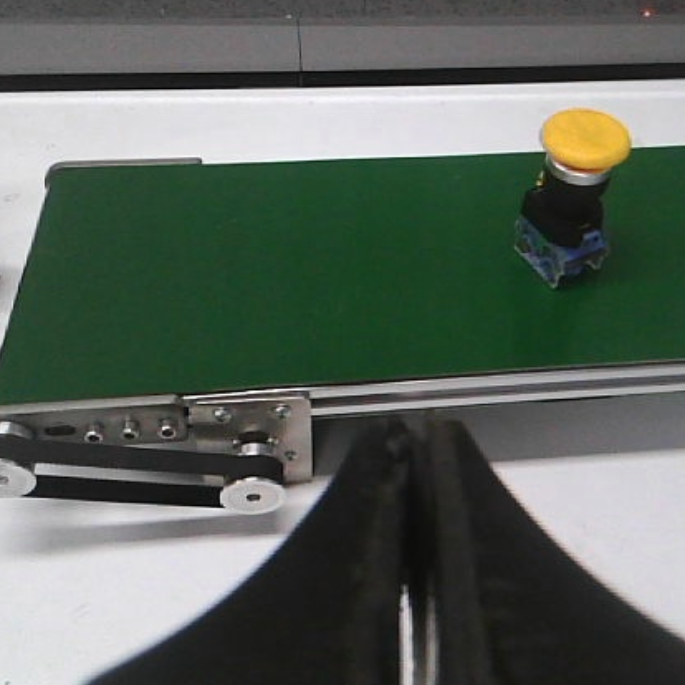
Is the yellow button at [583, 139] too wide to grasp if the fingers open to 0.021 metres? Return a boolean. True
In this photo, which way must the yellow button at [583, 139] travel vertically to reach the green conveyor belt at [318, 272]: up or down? down
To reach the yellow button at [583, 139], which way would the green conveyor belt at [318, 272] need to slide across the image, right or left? right
